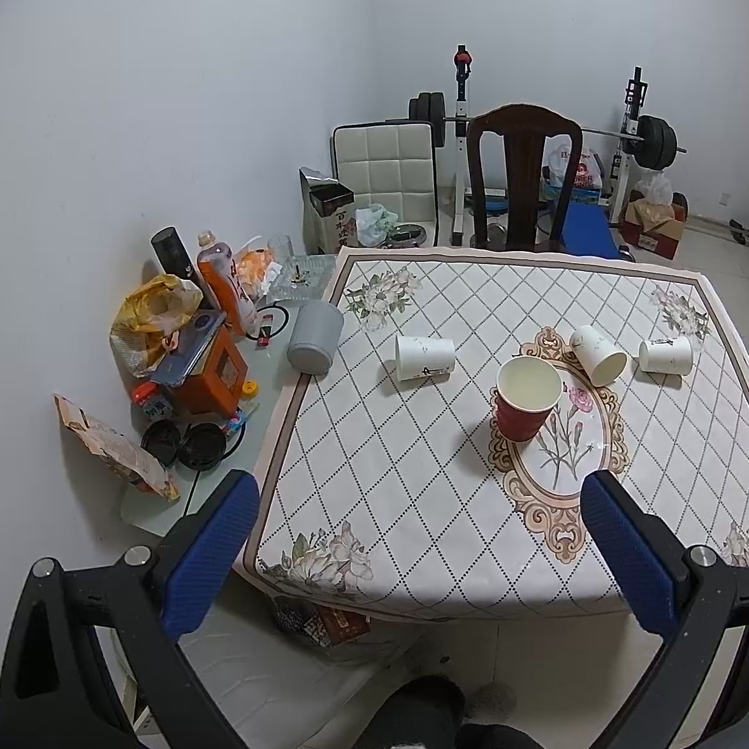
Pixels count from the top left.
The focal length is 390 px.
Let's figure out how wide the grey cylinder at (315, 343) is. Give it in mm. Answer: About 82 millimeters
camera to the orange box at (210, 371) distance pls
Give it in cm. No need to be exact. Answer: About 56 centimeters
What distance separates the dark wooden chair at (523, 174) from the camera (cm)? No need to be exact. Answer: About 130 centimeters
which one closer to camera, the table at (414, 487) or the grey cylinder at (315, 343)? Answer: The table
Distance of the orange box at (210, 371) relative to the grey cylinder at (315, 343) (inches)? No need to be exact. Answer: About 7 inches
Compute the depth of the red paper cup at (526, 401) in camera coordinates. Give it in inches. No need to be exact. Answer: About 20 inches
